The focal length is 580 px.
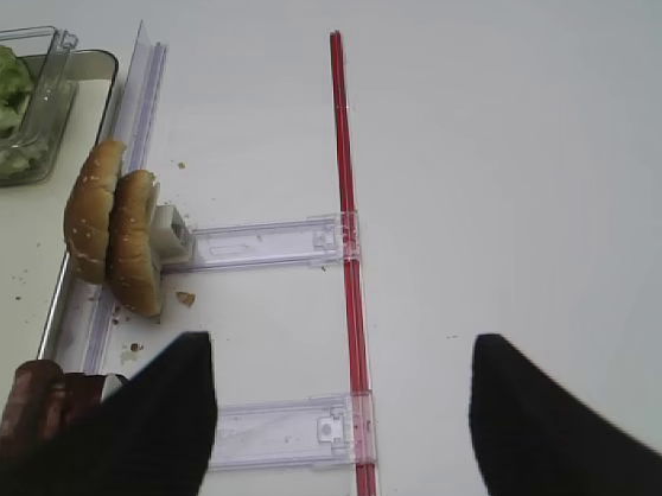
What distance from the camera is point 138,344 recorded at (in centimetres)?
36.1

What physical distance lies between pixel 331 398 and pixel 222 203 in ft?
0.53

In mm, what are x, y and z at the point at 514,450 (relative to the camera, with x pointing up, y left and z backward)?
(-33, -30, -95)

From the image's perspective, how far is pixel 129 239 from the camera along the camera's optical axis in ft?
1.05

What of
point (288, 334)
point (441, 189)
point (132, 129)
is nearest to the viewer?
point (288, 334)

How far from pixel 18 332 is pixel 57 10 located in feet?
1.16

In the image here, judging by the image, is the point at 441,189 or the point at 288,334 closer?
the point at 288,334

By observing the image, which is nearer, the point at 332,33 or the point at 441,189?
the point at 441,189

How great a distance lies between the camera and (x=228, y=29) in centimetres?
52.9

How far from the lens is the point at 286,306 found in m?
0.37

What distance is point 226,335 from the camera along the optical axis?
14.13 inches

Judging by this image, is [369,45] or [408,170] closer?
[408,170]

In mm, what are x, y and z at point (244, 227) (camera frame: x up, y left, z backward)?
(14, 59, -401)

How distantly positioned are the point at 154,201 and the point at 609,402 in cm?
28.2

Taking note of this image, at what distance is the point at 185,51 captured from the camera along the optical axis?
1.688ft

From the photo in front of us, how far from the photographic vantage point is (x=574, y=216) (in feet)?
1.27

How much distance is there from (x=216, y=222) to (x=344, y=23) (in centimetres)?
23.9

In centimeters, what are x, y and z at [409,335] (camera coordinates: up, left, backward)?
(-5.2, -4.7, -34.8)

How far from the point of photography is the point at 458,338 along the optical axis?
0.35 meters

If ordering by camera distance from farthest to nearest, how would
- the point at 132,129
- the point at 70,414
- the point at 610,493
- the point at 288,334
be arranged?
the point at 132,129
the point at 288,334
the point at 70,414
the point at 610,493

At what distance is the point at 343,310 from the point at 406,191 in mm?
102

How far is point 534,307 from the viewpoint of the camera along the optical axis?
353 millimetres

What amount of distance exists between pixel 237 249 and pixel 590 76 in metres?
0.31
